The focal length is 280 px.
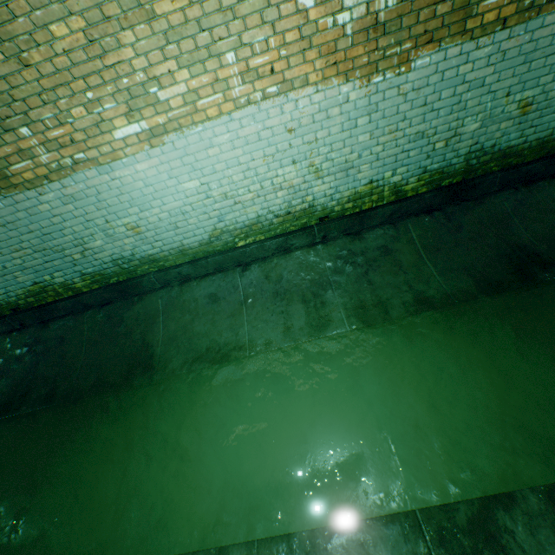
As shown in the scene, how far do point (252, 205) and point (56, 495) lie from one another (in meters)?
3.91

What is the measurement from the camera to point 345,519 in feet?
7.27

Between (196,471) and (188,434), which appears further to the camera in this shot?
(188,434)

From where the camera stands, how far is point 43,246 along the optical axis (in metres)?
3.72

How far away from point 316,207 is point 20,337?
504 centimetres

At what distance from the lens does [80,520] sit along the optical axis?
2.71 m

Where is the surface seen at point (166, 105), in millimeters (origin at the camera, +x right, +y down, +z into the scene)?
(-1125, -1737, 2801)

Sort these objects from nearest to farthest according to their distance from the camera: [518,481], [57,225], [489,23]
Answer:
1. [518,481]
2. [489,23]
3. [57,225]

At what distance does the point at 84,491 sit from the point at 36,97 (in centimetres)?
394

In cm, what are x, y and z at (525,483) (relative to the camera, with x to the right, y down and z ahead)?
(187, 155, 209)

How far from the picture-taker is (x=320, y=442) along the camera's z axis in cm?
264

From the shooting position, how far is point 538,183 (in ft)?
12.2

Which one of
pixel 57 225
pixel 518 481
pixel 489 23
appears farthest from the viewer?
pixel 57 225

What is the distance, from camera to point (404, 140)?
132 inches

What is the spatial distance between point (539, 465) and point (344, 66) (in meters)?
3.85

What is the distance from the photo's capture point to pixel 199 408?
322cm

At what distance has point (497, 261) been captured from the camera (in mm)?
3391

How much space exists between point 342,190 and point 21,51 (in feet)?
11.2

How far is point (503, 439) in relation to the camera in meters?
2.31

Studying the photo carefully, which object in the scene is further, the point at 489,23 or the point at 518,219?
the point at 518,219

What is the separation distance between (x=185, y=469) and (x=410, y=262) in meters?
3.54

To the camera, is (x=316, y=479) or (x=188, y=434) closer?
(x=316, y=479)

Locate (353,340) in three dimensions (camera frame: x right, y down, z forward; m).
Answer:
(0.91, 0.75, 3.32)
